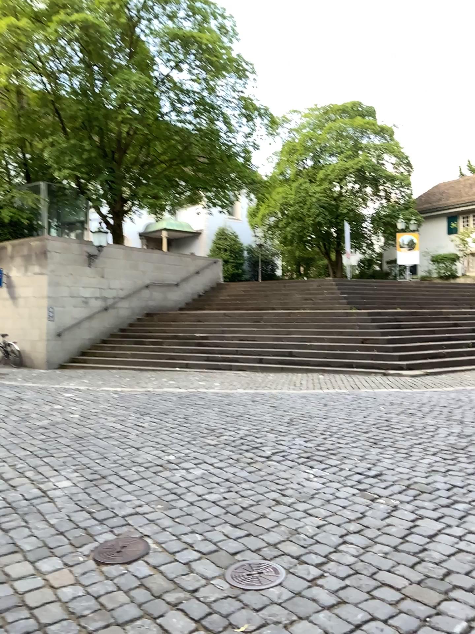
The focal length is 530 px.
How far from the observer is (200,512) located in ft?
11.2

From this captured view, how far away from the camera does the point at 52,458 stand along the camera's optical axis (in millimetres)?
4645

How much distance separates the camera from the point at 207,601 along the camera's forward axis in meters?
2.39

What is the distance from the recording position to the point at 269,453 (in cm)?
474

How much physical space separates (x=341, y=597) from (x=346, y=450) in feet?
7.78

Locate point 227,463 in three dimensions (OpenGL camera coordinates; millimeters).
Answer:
(-92, -1254, -4480)

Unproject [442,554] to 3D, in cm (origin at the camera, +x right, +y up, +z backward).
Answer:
(107, -125, -275)

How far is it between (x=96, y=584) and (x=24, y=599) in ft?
1.06

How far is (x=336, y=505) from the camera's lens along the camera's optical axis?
3477 millimetres

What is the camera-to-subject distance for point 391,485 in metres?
3.81

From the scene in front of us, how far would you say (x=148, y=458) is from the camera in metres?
4.62

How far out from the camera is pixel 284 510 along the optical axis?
342 cm

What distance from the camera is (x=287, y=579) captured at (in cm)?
256

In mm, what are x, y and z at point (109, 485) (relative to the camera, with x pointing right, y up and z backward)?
(-969, -1272, -3949)
